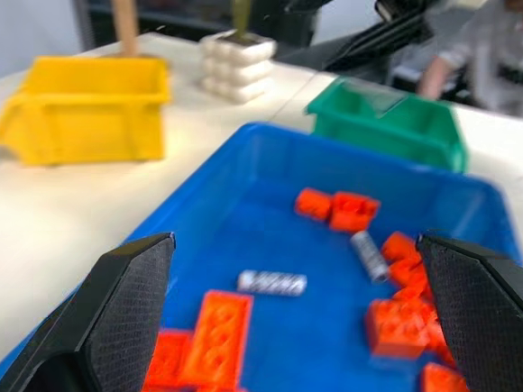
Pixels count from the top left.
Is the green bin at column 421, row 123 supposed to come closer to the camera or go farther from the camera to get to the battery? Closer.
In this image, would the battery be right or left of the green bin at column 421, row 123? Left.
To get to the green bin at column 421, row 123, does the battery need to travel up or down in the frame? Up.
